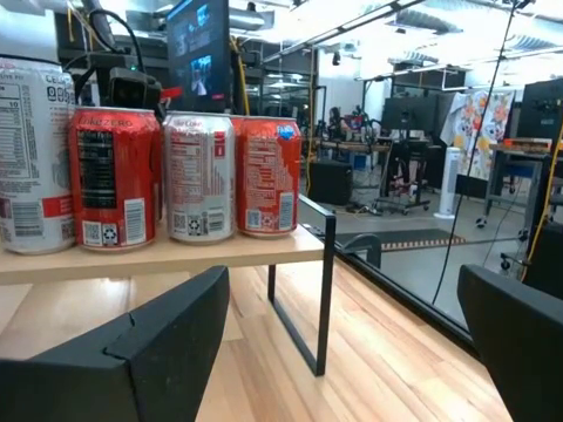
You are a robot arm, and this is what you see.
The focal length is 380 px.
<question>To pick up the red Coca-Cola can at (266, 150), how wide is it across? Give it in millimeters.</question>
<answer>59 mm</answer>
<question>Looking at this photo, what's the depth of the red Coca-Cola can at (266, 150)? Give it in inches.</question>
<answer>14.4 in</answer>
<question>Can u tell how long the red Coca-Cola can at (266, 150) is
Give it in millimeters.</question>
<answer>118 mm</answer>
